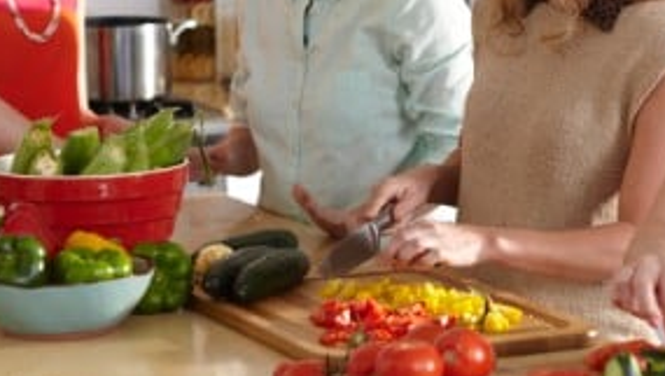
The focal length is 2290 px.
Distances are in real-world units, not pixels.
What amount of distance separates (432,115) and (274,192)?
1.07 feet

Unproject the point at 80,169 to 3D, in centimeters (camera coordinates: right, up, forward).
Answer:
(-34, 3, 310)

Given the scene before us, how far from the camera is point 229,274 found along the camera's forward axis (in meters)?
2.94

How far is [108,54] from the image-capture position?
5.19 m

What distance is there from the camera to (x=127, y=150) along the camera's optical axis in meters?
3.13

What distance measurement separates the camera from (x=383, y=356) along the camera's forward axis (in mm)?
2289

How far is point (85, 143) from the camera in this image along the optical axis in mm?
3094

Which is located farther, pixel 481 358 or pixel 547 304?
pixel 547 304

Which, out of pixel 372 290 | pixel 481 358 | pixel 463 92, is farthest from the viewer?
pixel 463 92

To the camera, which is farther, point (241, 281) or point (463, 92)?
point (463, 92)

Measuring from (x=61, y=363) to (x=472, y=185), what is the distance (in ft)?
2.45

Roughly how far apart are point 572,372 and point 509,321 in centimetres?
42

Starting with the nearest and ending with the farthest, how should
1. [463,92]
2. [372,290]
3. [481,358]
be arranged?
[481,358], [372,290], [463,92]

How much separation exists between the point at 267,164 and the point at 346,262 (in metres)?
0.81

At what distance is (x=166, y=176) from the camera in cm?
311

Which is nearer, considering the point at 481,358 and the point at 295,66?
the point at 481,358

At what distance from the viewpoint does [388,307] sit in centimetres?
274

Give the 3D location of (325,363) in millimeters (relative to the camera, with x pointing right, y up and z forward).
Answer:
(-7, -188, 2463)

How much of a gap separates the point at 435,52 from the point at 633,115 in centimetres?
67

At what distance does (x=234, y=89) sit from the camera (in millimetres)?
4019

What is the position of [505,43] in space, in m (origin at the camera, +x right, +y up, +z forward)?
(0.24, 0.20, 3.16)

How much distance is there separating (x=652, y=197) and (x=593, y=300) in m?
0.21

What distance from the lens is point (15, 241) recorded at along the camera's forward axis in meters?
2.83
